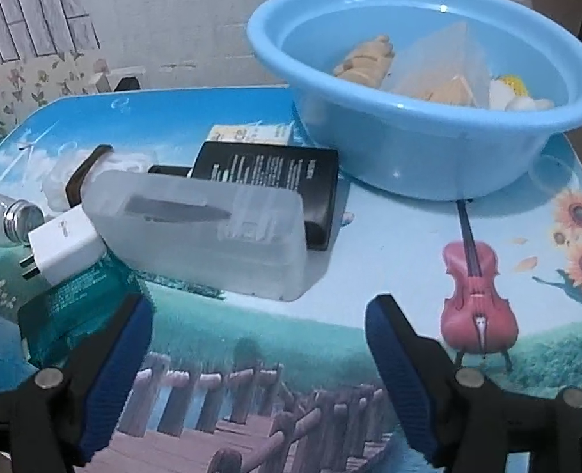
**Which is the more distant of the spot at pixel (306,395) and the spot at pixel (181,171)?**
spot at pixel (181,171)

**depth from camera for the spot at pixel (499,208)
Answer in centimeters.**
24.2

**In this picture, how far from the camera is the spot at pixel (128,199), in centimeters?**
18.4

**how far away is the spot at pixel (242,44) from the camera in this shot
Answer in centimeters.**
75.3

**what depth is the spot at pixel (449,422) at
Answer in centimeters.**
7.1

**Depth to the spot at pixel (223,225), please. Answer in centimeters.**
17.0

